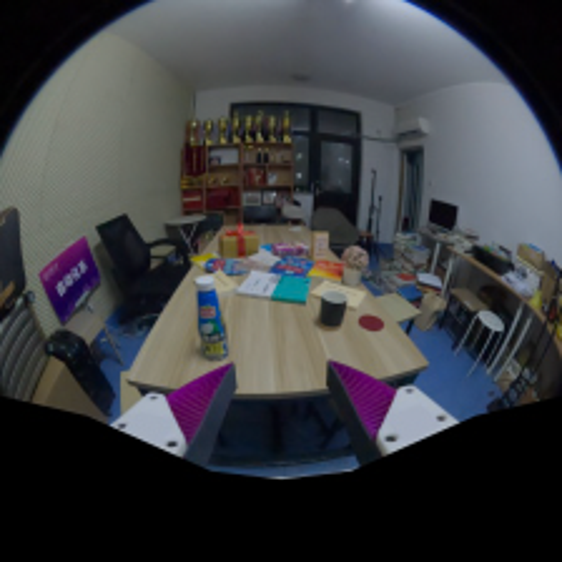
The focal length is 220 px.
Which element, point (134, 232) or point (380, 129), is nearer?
point (134, 232)

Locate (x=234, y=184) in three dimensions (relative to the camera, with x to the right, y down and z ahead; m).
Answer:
(-0.775, -1.546, 3.264)

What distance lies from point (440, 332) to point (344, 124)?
146.20 inches

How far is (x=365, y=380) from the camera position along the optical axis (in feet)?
0.375

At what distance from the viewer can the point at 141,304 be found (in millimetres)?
1550

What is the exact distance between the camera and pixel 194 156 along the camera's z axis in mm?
2914

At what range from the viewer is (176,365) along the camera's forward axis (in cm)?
49.8

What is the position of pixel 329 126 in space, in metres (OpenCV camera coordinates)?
(0.858, -2.764, 3.175)

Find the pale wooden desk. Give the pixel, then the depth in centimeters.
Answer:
[272,360], 54.8 centimeters

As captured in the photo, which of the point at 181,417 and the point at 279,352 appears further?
the point at 279,352

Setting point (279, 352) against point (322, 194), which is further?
point (322, 194)

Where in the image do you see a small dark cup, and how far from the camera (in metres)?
(332, 312), 0.644 metres

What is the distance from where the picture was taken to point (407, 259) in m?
2.307

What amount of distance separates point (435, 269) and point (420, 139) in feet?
7.100

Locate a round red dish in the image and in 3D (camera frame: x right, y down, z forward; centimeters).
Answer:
[375, 319], at (32.6, 14.1, 71.5)

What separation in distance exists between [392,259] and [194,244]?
2.700 metres

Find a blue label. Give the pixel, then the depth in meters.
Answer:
(212, 317), 0.489 meters

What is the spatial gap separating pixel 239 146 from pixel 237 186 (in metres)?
0.691

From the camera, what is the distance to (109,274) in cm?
154.7

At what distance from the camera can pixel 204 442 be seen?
7.3 centimetres

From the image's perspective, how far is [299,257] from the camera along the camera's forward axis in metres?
1.250
